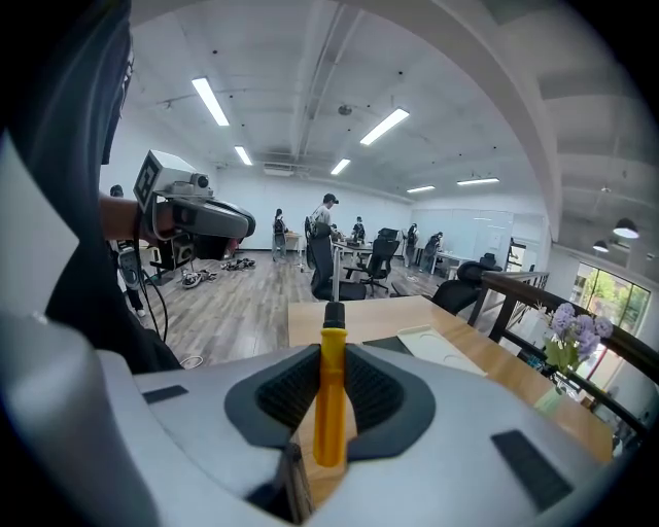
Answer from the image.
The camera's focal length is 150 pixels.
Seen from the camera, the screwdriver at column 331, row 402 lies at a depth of 0.09 m.
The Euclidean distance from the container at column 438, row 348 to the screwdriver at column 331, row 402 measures 0.44 m.
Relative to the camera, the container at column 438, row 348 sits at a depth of 0.36 m.
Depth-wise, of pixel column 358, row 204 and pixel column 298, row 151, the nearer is pixel column 298, row 151.
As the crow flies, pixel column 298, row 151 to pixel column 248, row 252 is 3.62 m.
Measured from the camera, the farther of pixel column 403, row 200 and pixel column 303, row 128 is pixel column 403, row 200.
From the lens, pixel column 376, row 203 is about 5.49 m away.
